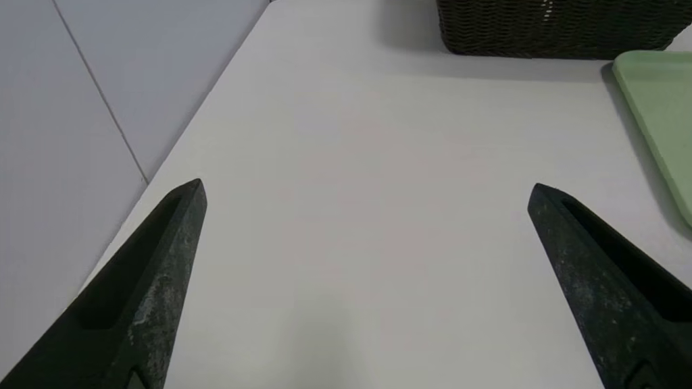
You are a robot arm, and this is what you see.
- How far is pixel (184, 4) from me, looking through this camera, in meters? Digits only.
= 0.414
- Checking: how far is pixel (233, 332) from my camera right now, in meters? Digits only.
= 0.273
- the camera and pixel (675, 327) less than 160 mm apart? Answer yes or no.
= Yes.
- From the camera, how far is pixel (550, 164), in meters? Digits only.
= 0.370
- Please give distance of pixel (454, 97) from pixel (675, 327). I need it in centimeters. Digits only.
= 39.7
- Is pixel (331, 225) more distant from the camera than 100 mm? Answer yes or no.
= Yes.
